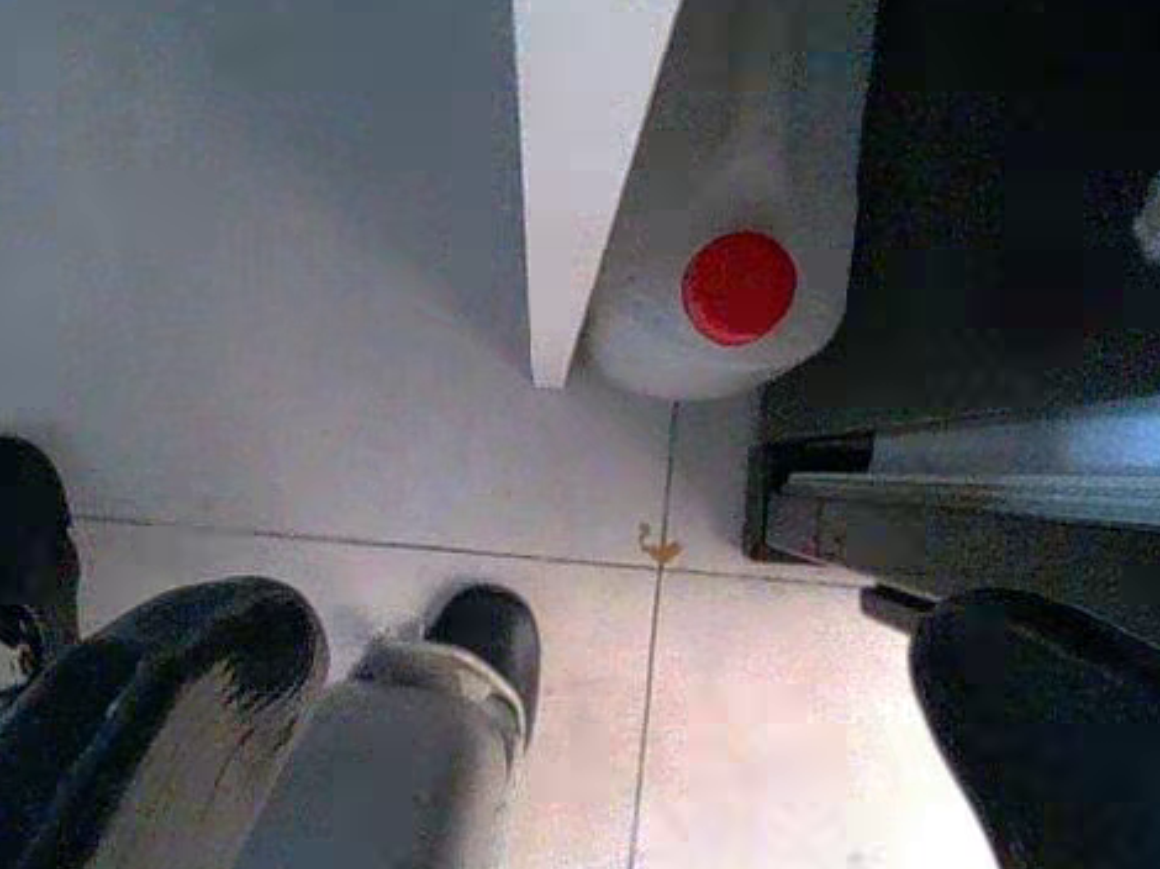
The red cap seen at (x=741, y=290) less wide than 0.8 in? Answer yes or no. no
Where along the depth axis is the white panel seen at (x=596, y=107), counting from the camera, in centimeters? approximately 16.3 cm
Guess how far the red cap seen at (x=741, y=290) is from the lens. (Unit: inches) approximately 16.0 in
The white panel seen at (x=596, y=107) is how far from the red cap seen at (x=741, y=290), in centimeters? approximately 25.5 cm
